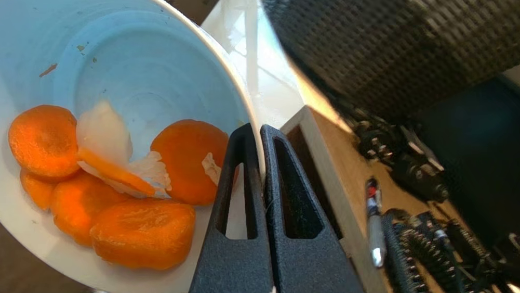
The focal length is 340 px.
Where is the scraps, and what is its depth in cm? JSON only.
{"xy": [136, 229], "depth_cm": 14.5}
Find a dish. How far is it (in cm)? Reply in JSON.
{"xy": [105, 52], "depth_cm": 15.7}
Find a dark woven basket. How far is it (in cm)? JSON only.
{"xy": [416, 21], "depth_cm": 39.6}
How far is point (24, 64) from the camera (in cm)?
14.4
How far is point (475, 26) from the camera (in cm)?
39.4
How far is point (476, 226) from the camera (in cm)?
62.0
